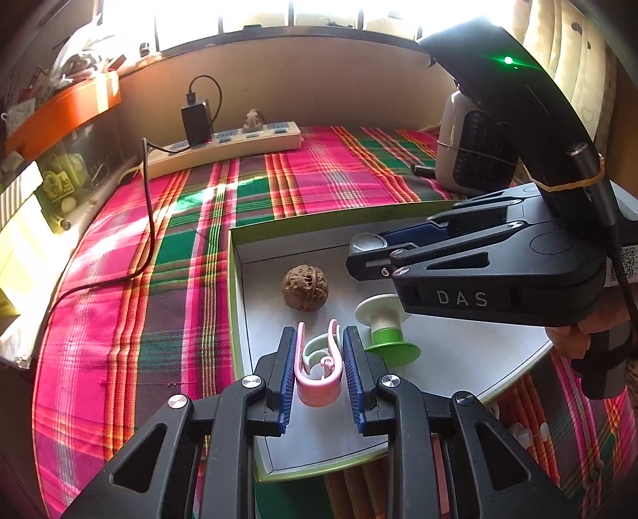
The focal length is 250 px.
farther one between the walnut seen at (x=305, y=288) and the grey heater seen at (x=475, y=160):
grey heater
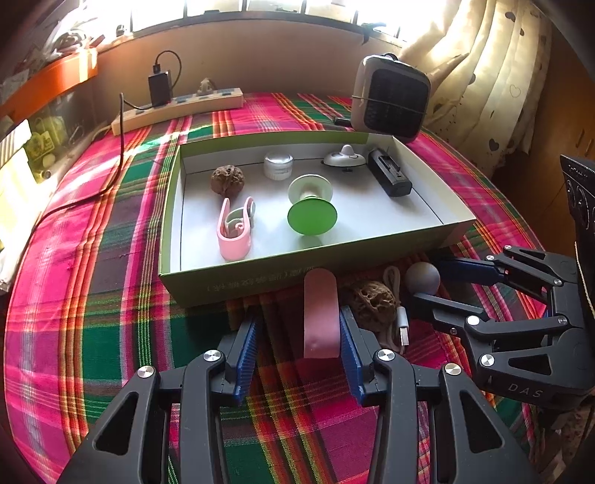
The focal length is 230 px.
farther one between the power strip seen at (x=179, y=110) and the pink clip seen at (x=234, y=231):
power strip
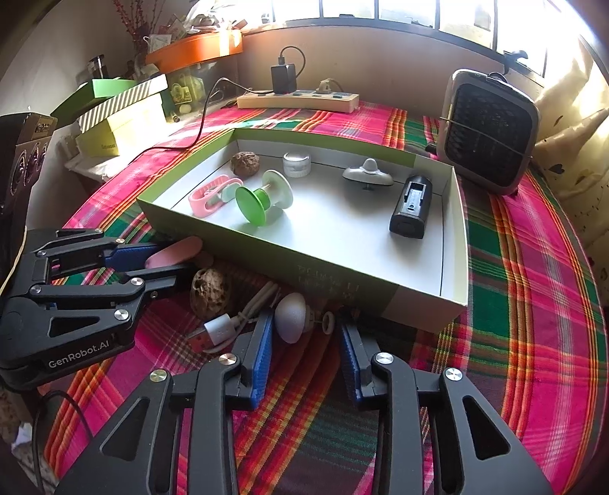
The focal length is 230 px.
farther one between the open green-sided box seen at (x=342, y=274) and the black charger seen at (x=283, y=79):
black charger
